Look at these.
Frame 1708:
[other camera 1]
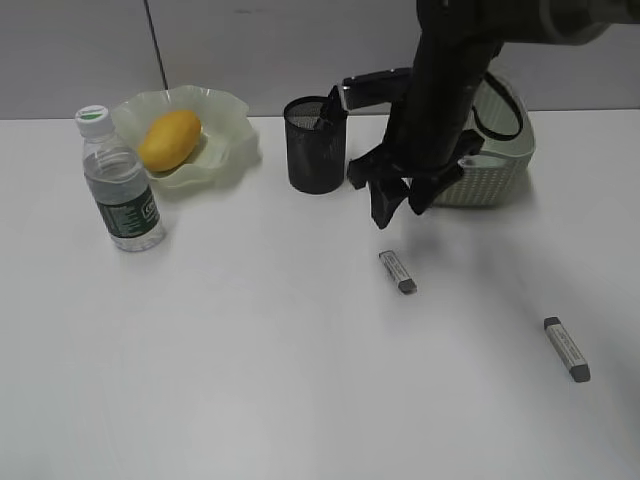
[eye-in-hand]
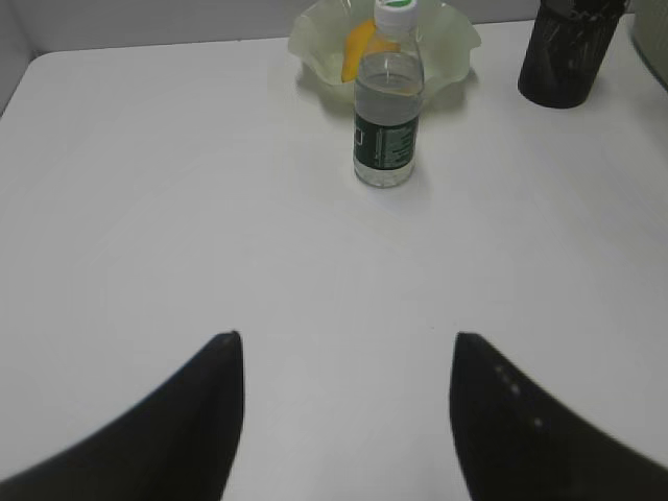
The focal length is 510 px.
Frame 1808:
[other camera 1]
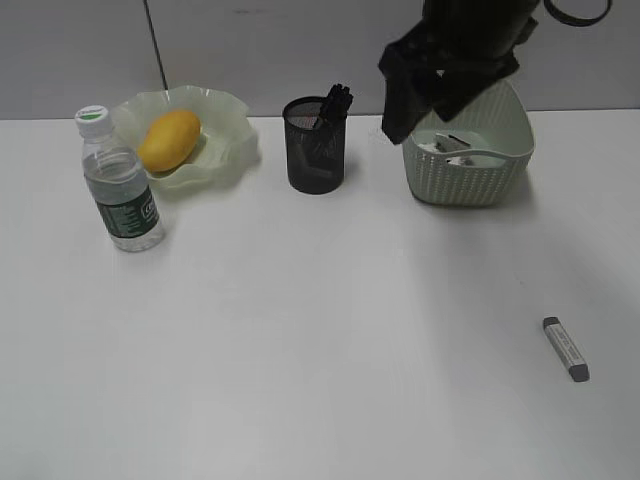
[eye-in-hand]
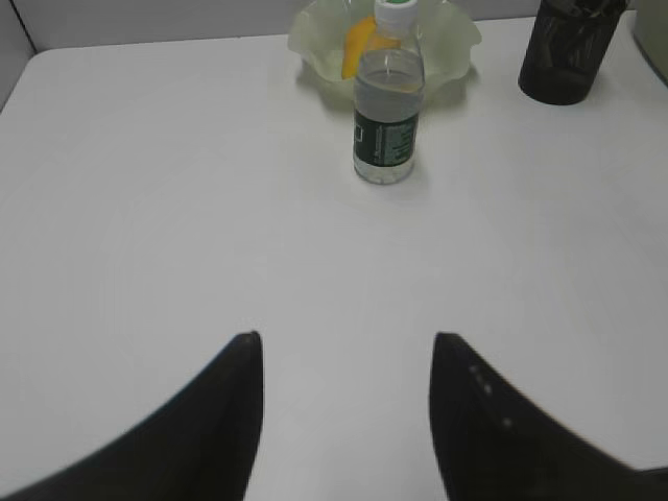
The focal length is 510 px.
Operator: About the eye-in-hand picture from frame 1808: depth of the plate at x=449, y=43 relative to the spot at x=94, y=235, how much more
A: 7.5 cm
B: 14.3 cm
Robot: B
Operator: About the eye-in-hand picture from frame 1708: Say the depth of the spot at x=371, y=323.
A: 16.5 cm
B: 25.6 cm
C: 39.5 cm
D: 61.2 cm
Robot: C
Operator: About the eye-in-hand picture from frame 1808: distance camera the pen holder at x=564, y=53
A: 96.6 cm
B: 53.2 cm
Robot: B
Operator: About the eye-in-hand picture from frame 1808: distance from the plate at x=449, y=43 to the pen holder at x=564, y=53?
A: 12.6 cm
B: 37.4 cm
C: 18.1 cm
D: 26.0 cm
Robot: A
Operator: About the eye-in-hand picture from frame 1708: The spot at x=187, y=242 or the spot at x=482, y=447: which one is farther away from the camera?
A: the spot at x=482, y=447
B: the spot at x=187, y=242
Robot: B
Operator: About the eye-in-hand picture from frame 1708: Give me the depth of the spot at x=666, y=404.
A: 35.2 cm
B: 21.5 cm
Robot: A
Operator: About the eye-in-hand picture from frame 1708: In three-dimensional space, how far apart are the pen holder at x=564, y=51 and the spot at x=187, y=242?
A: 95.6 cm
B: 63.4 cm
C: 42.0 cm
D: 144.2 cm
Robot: C
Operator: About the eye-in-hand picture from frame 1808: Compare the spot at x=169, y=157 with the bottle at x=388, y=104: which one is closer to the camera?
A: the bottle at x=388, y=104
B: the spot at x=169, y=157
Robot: A
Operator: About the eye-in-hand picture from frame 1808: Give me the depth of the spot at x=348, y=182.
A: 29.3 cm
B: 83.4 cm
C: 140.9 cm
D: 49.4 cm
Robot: D
